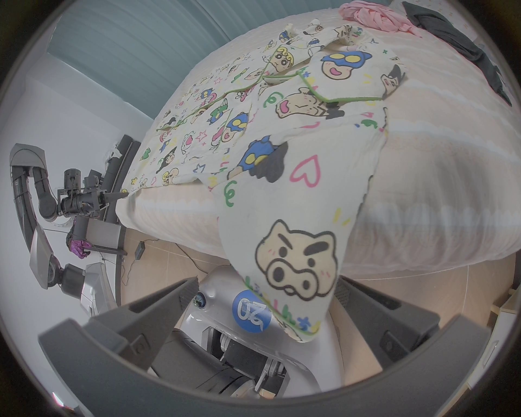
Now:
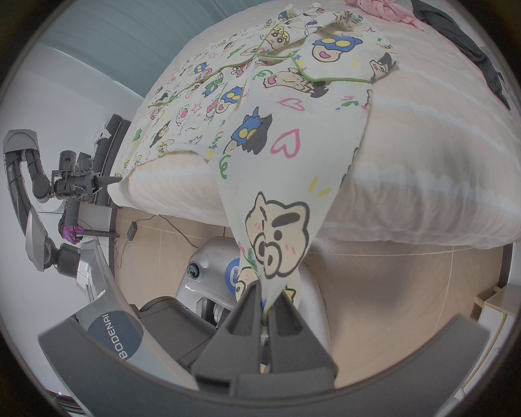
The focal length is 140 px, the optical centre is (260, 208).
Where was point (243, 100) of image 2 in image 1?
[248, 126]
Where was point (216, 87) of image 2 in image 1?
[221, 113]
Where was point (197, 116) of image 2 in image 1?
[202, 144]
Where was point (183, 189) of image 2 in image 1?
[188, 223]
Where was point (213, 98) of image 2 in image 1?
[219, 126]
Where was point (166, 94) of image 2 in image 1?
[174, 119]
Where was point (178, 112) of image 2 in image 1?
[184, 139]
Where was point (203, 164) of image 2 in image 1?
[206, 196]
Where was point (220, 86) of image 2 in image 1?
[225, 113]
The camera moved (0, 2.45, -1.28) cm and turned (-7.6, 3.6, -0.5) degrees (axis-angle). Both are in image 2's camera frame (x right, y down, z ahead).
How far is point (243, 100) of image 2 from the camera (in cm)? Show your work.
Match in image 1: (248, 126)
Lens distortion: too large to triangulate
Estimated depth: about 14.3 cm
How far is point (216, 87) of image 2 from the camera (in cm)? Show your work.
Match in image 1: (221, 113)
Lens distortion: too large to triangulate
Estimated depth: about 17.7 cm
